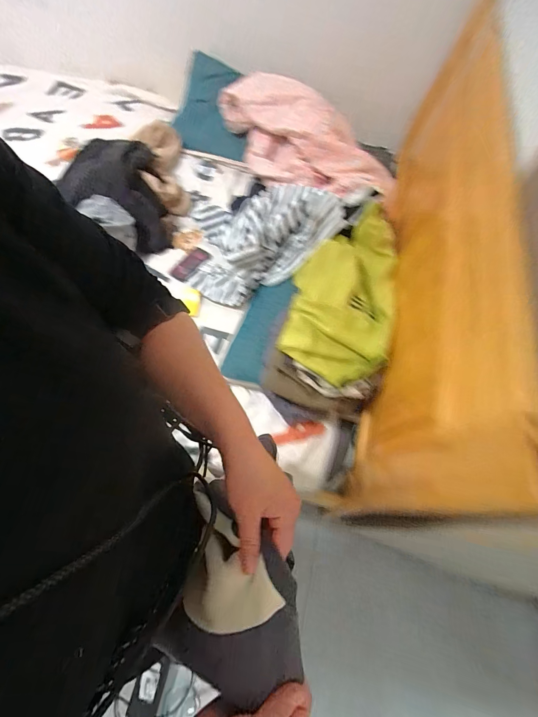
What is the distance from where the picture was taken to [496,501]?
15.77 inches

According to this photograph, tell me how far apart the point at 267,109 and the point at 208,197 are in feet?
1.21

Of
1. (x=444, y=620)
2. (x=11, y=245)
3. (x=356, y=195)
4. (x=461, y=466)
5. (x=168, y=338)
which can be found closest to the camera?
(x=11, y=245)

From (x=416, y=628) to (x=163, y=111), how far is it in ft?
7.47

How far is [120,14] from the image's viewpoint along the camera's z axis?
143.8cm

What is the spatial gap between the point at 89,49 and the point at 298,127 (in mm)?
1219

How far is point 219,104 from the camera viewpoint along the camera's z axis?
4.050 feet

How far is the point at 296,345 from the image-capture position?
0.80m

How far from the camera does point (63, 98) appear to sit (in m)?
1.48

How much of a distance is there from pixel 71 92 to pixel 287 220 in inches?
53.86

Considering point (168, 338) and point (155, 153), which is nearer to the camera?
point (168, 338)

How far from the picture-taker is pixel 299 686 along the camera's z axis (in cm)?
28.0

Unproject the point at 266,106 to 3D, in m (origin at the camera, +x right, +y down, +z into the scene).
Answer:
(-0.010, -0.913, 1.179)

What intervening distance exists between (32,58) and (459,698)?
3.02m

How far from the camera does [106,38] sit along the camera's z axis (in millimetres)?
1519

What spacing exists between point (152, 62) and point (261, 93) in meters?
0.87

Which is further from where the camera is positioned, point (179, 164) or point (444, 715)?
point (179, 164)

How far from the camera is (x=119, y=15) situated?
56.70 inches

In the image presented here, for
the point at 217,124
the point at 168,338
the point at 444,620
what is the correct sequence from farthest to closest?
1. the point at 217,124
2. the point at 444,620
3. the point at 168,338

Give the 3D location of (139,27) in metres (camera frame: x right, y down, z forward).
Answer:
(-0.591, -1.515, 1.491)

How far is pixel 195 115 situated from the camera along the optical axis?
4.360 feet

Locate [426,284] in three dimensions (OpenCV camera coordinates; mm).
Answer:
(437, -204, 904)

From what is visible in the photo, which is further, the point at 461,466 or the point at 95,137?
the point at 95,137
